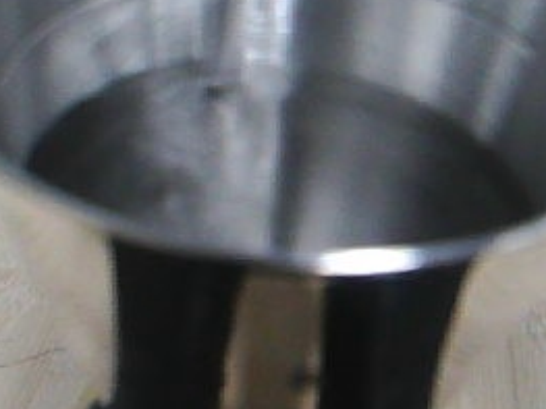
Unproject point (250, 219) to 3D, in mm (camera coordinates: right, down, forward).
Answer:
(-2, 1, 86)

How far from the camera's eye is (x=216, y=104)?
8.9 centimetres

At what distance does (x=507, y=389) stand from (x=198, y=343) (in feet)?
0.559

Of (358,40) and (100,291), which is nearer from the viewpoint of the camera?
(100,291)

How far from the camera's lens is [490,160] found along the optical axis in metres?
0.084

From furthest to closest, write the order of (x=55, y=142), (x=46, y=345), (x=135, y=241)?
(x=46, y=345) > (x=55, y=142) > (x=135, y=241)

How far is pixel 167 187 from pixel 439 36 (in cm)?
2.6

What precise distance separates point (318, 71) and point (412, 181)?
0.52 inches

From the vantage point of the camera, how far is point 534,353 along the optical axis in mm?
230

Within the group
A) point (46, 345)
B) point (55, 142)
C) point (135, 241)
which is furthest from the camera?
point (46, 345)

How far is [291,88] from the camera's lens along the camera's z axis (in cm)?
8.9

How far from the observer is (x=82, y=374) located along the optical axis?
0.209m

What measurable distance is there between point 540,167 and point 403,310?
2.7cm

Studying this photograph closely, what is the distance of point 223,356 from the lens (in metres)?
0.062

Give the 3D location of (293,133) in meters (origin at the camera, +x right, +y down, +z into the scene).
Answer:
(0.002, -0.006, 0.089)

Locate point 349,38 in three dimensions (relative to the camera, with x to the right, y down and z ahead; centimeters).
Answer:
(0.7, -1.4, 8.8)

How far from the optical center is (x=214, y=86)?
0.089 metres

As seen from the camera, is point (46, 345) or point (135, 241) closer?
point (135, 241)

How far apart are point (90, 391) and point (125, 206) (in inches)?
5.18

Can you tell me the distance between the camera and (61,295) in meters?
0.062

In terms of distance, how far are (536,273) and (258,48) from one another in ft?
0.112

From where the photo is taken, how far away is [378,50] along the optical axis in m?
0.088
